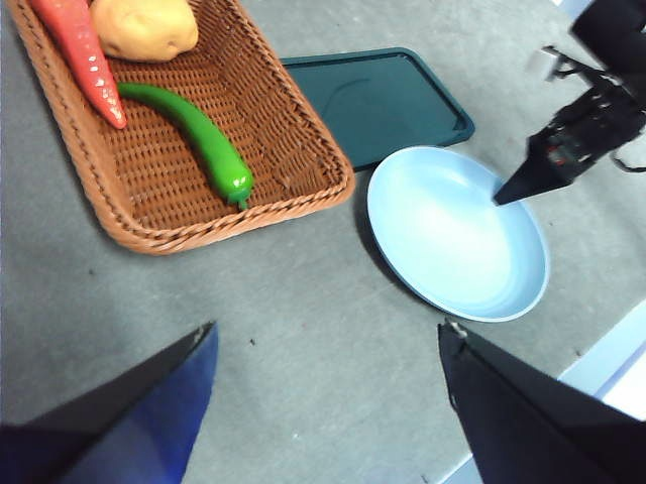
### Which way must the basket @ (x=304, y=197) move to reach the pepper, left or right?
left

### Which direction, right or left, would a robot push the carrot to get it to the basket @ (x=304, y=197)?
right

### If we want the gripper farther from the potato, do we nudge it right or left?
right

### Which vertical image direction should the gripper follow to line up with the pepper?
up

### vertically in the picture, does the pepper go down or up to reach the potato?
up

### Image-space vertical direction needed to move the potato onto the basket @ (x=304, y=197): up or down?
down

### Would the fingertips overshoot the potato if the gripper advanced 0.56 m?
yep

### Considering only up and down in the image, which one takes the gripper away from the carrot?
down

